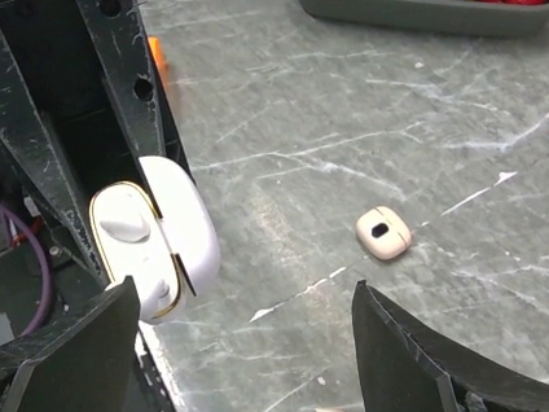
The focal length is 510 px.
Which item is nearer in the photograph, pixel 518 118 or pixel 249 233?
pixel 249 233

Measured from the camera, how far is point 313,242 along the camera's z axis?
538mm

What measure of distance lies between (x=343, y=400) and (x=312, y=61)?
0.411 m

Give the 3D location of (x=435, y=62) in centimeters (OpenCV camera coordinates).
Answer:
(19.7, -17.5, 63.8)

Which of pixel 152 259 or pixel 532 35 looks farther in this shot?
pixel 532 35

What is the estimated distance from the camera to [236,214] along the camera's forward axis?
56.1 centimetres

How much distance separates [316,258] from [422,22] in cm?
33.0

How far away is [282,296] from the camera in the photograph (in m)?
0.513

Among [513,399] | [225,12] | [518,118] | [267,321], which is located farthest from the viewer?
[225,12]

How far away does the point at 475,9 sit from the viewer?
1.956 feet

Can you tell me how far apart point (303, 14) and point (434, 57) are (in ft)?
0.598

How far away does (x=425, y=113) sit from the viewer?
1.984ft

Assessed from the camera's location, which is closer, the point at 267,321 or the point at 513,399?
the point at 513,399

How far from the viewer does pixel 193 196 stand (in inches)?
6.99

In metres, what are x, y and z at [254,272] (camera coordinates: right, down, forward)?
(-0.021, 0.070, 0.528)

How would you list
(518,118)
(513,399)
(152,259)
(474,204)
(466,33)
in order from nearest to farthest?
1. (513,399)
2. (152,259)
3. (474,204)
4. (518,118)
5. (466,33)

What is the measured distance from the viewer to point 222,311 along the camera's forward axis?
51.0cm

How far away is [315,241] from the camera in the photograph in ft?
1.768

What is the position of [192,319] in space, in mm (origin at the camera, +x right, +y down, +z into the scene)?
(-84, 115, 509)

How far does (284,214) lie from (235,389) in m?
0.190

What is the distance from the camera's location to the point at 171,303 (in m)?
0.176

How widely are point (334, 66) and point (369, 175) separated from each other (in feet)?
0.535

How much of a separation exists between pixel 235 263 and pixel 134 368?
14.5cm
